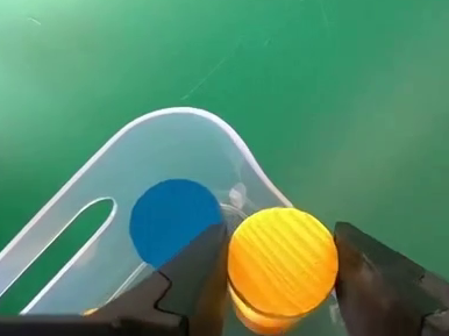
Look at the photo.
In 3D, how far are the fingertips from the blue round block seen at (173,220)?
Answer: 33 millimeters.
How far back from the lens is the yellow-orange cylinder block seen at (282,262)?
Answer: 92 millimeters.
